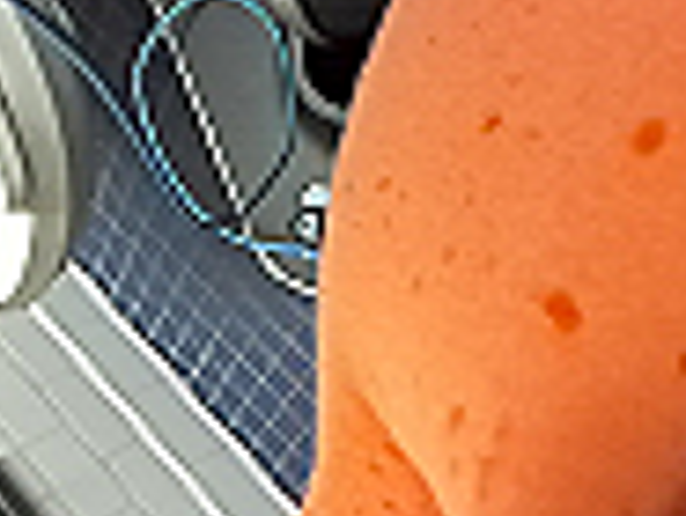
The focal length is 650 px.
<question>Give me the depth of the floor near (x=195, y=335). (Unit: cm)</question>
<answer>104.3 centimeters.</answer>
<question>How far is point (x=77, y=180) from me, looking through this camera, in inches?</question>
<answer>21.4 inches.</answer>
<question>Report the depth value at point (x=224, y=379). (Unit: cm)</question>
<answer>103.4 centimeters.</answer>
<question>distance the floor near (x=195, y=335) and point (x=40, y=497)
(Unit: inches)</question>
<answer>11.9 inches.</answer>
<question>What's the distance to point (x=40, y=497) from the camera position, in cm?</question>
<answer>92.3 centimeters.</answer>
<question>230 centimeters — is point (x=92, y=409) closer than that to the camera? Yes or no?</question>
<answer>Yes.</answer>
